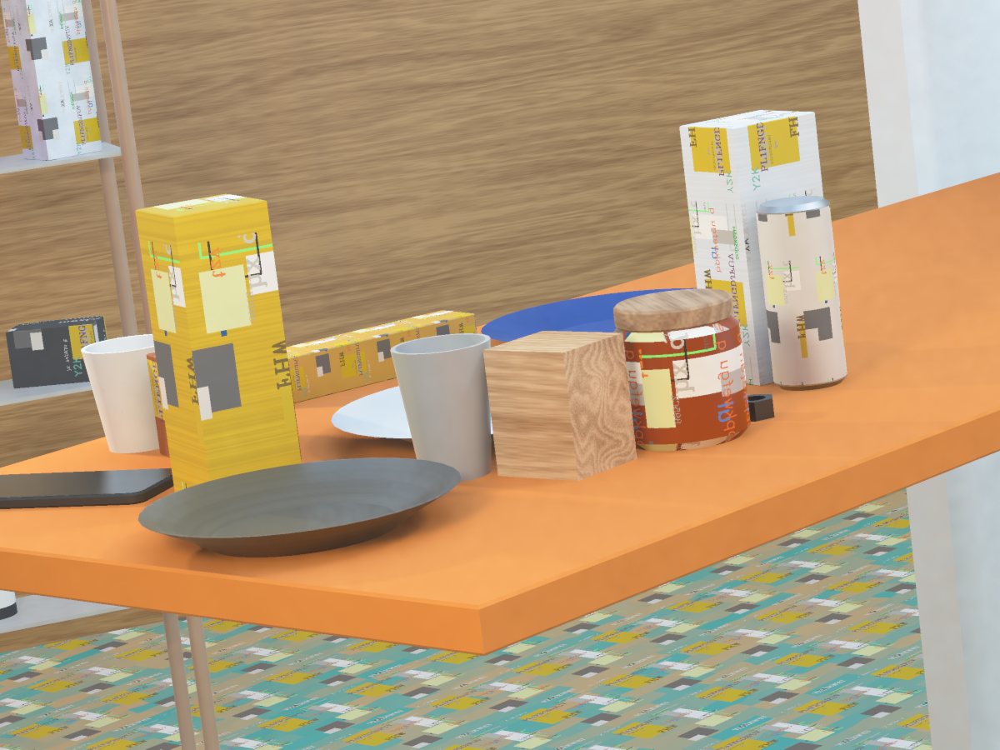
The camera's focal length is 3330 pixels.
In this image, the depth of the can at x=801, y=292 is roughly 237 cm.
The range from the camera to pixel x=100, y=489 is 230 cm.
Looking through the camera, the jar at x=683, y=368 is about 222 cm away.
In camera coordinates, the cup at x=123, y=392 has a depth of 244 cm.
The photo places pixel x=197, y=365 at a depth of 220 cm.
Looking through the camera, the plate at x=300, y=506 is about 219 cm away.
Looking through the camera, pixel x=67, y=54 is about 429 cm away.
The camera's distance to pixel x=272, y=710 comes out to 491 cm.
